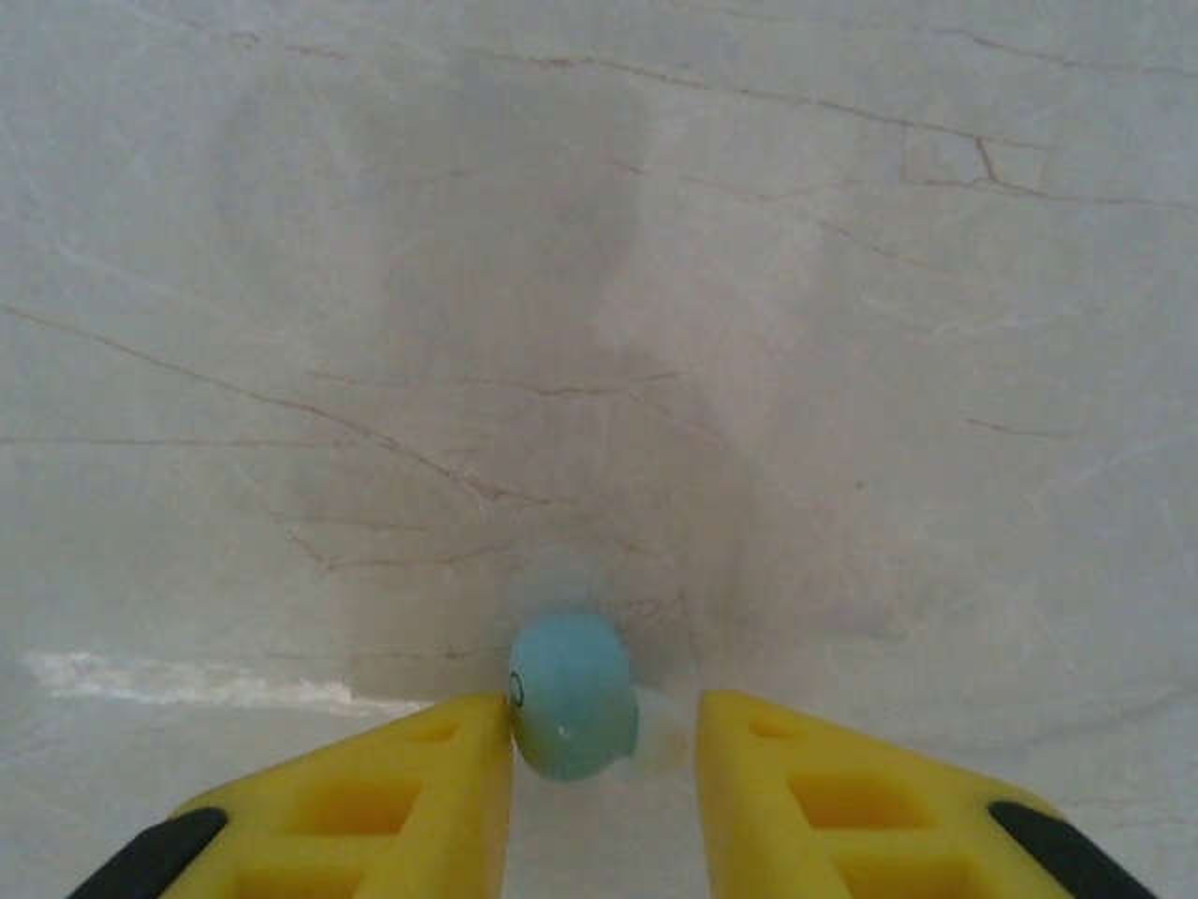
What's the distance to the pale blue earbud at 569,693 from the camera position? Estimated at 0.087 m.
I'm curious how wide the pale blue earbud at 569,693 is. Looks like 0.015 m.
